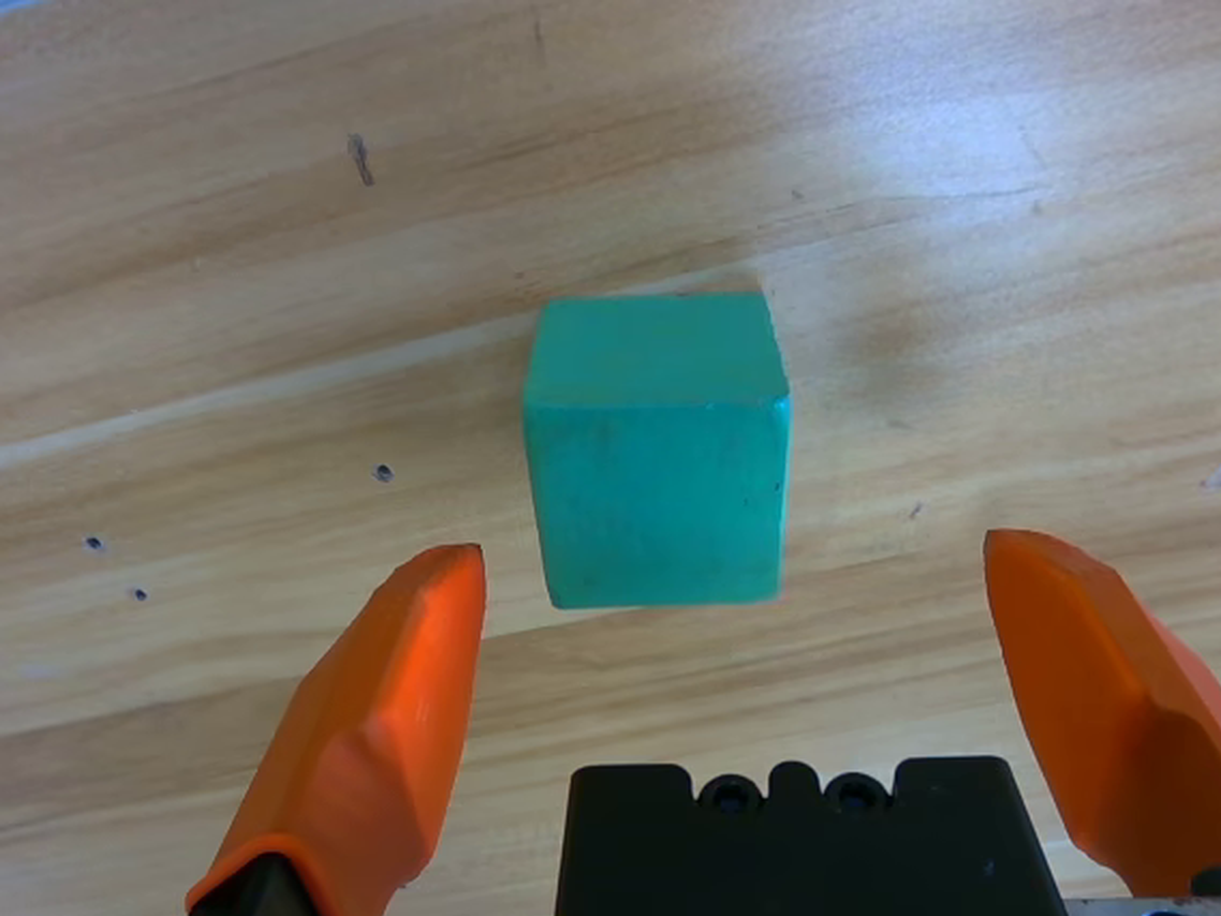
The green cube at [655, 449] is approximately 3.9cm in width.
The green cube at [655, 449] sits 12.7cm from the camera.
